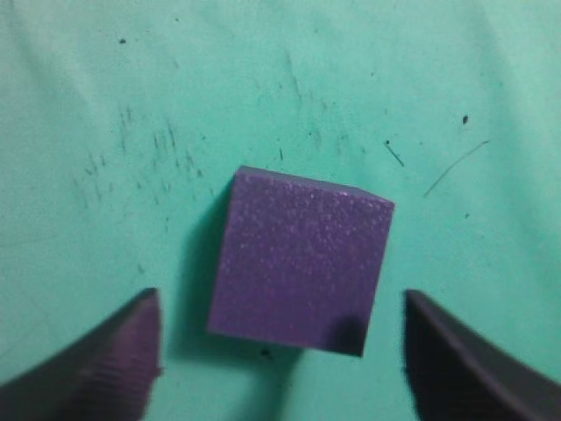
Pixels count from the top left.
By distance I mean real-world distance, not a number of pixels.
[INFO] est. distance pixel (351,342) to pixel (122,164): 5 inches.
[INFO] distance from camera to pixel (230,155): 8 inches.
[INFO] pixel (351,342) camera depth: 6 inches.
